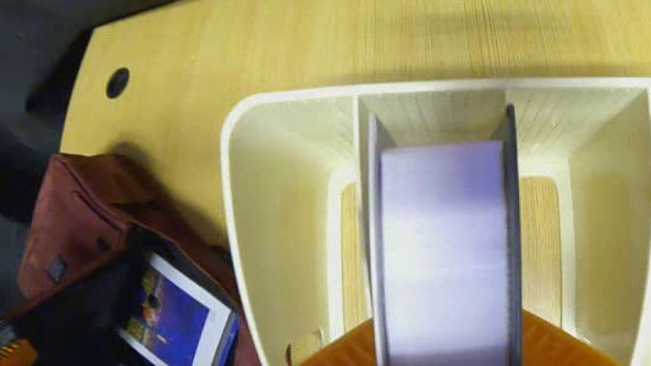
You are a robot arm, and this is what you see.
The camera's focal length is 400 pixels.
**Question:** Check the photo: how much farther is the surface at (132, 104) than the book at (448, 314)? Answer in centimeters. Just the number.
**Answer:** 42.0

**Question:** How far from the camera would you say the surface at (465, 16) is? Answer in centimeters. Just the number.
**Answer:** 37.0

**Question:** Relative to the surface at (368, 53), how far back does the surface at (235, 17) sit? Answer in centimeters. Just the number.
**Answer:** 6.9

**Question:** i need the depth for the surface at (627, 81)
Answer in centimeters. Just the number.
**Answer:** 14.8

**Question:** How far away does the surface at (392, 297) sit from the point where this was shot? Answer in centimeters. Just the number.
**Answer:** 10.6

